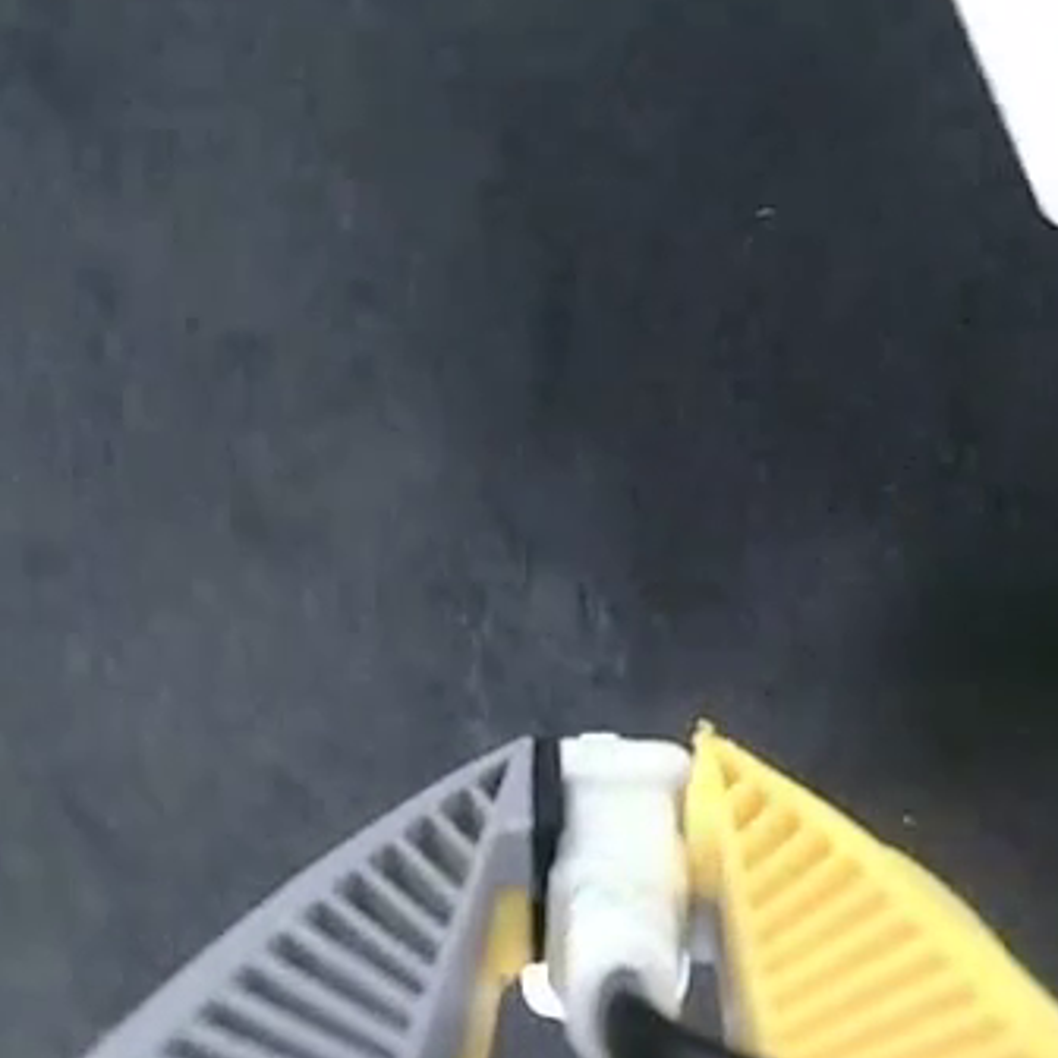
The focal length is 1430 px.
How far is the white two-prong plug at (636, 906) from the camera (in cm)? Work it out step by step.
Real span ≈ 1.2 cm
Edges: (545, 893), (689, 914)
Apparent span = √((689 - 545)² + (914 - 893)²) = 146 px
Distance = focal length × real span / apparent span = 1430 × 1.2 / 146 = 11.8 cm
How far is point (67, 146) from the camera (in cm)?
17.3
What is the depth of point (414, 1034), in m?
0.092
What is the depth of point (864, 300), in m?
0.157
